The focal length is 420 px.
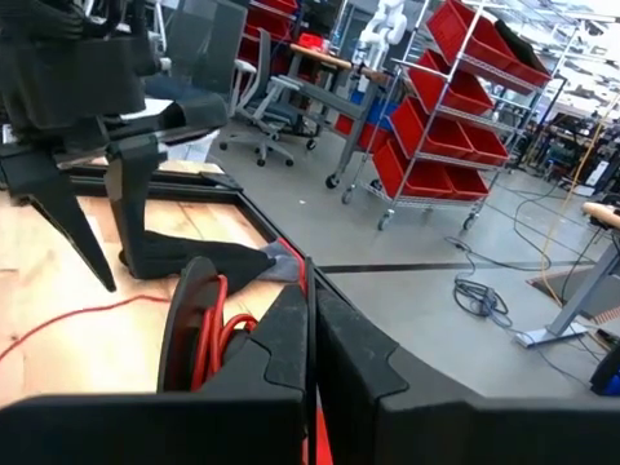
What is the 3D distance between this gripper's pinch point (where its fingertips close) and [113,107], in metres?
0.152

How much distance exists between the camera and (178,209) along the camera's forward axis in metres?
0.601

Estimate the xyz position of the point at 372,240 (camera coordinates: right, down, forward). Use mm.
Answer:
(408, 55, 2841)

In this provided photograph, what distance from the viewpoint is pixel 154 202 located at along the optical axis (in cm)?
59.4

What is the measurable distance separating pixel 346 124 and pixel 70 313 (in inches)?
137.06

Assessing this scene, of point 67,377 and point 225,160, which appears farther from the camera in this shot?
point 225,160

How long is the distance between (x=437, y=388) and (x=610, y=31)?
601.0 cm

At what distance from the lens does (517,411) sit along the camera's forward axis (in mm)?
37

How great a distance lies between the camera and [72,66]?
0.184m

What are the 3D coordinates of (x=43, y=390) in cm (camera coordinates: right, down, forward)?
(-19.1, 11.3, 28.0)

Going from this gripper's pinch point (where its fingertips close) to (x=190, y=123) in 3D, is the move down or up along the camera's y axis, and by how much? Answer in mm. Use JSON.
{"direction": "up", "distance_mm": 87}

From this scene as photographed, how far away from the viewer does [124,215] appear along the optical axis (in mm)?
249

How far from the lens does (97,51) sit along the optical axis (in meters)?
0.184

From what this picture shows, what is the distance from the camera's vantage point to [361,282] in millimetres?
2279

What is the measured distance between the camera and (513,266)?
3.345 meters

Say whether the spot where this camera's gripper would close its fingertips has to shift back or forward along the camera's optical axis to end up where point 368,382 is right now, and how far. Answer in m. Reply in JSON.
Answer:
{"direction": "back", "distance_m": 0.046}

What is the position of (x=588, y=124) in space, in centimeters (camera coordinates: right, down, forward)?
(317.5, -124.1, 508.6)

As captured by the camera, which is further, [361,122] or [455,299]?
[361,122]

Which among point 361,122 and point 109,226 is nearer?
point 109,226

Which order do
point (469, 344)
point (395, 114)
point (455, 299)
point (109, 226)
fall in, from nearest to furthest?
point (109, 226), point (469, 344), point (455, 299), point (395, 114)

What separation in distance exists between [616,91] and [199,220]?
568.6cm

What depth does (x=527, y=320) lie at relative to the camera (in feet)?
8.406

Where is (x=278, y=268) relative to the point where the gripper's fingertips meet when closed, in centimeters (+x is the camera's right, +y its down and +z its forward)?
(-4.1, 2.5, 41.3)

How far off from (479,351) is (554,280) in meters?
1.526

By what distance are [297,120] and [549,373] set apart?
2787 mm

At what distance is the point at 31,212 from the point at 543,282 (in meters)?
3.393

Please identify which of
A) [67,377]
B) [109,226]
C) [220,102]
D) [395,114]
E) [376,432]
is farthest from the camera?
[395,114]
